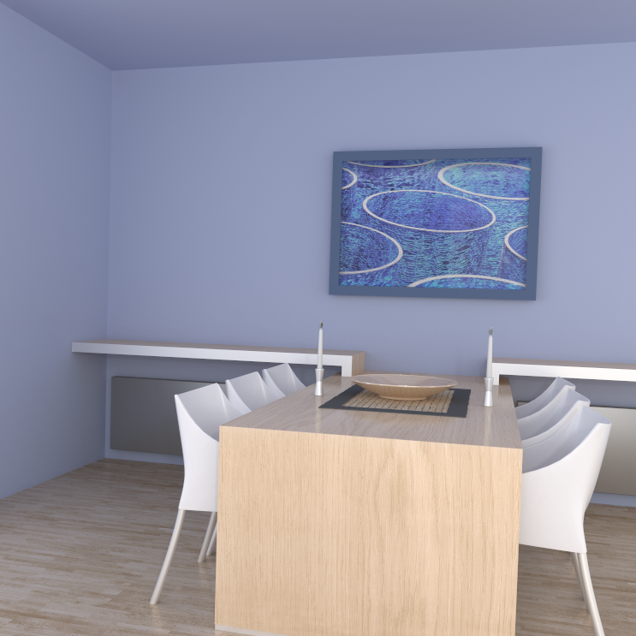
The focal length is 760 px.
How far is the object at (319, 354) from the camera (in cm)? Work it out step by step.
Opposite edges: (321, 321), (318, 396)
Physical size: about 34.8 cm
Size in pixels = sqrt((321 - 318)^2 + (396 - 321)^2) = 75 px
Depth = focal length * physical size / size in pixels = 760 * 34.8 / 75 = 352.6 cm
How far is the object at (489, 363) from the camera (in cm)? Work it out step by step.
Opposite edges: (490, 328), (488, 407)
Physical size: about 34.4 cm
Size in pixels = sqrt((490 - 488)^2 + (407 - 328)^2) = 79 px
Depth = focal length * physical size / size in pixels = 760 * 34.4 / 79 = 330.9 cm
